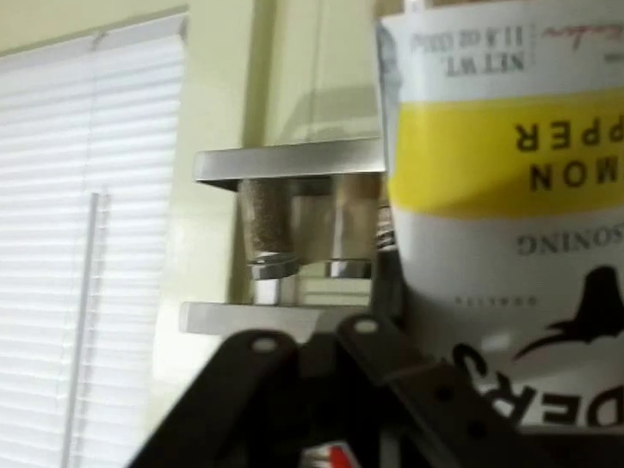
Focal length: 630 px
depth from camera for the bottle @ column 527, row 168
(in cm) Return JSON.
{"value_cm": 11.9}

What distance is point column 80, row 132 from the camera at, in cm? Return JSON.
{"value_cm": 89.2}

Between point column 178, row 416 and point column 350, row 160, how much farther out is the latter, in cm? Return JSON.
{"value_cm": 35.4}

